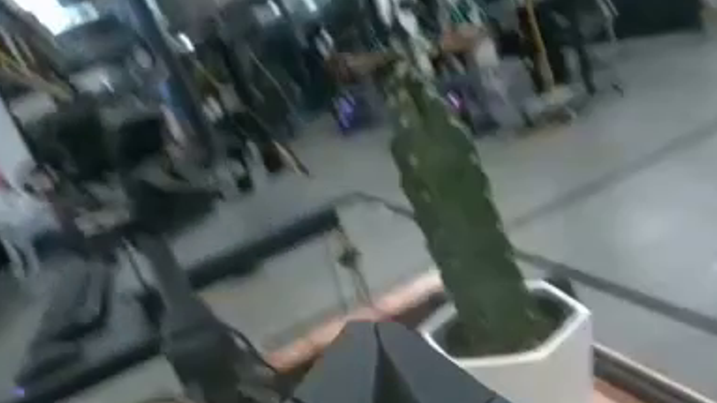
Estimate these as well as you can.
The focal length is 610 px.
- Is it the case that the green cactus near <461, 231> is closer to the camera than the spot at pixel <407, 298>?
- Yes.
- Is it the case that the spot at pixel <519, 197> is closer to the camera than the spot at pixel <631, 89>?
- Yes.
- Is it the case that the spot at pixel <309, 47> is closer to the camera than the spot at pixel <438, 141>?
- No.
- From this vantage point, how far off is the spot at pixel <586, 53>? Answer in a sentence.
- The spot at pixel <586, 53> is at a depth of 5.15 m.
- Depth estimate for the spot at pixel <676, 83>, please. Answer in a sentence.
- Along the camera's viewing axis, the spot at pixel <676, 83> is 4.74 m out.
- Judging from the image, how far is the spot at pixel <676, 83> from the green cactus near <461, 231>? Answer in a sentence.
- The Euclidean distance from the spot at pixel <676, 83> to the green cactus near <461, 231> measures 4.91 m.
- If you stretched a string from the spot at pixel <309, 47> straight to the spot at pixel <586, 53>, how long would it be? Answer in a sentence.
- A string stretched from the spot at pixel <309, 47> to the spot at pixel <586, 53> would measure 2.31 m.
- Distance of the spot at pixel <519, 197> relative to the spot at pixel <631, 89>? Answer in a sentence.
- As the crow flies, the spot at pixel <631, 89> to the spot at pixel <519, 197> is 1.98 m.
